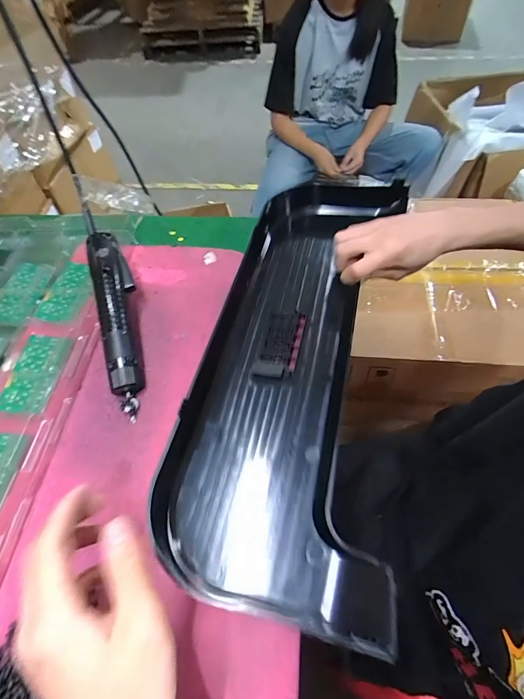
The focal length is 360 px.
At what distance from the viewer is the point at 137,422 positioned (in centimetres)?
36.1

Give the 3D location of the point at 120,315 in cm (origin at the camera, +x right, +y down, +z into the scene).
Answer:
(-15.3, -3.7, 39.0)

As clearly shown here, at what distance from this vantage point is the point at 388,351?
2.237ft

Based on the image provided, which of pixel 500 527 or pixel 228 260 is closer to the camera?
pixel 500 527

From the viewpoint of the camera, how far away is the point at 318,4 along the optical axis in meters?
0.95

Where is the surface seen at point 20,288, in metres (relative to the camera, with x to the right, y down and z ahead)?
(-0.310, -0.079, 0.463)

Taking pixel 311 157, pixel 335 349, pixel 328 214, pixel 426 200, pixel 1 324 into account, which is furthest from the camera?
pixel 311 157

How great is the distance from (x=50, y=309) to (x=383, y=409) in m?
0.71

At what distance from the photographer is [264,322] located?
1.349 ft

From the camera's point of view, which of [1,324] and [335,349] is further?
[1,324]

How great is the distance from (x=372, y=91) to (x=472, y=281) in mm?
829

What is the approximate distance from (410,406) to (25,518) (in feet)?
2.48

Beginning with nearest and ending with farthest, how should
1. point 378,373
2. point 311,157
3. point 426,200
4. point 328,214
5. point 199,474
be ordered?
point 199,474
point 328,214
point 378,373
point 426,200
point 311,157

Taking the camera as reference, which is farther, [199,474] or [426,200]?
[426,200]

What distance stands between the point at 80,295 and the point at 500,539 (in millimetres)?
510

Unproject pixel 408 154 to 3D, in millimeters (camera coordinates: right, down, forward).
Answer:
(471, -630, 1162)

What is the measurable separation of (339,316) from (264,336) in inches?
3.53

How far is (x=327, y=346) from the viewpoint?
1.276 feet

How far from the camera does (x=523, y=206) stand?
1.284ft

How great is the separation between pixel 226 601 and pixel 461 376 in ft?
2.07

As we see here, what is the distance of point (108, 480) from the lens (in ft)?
1.07

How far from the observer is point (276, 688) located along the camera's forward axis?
0.803ft

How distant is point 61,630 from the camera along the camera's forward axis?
0.18 meters
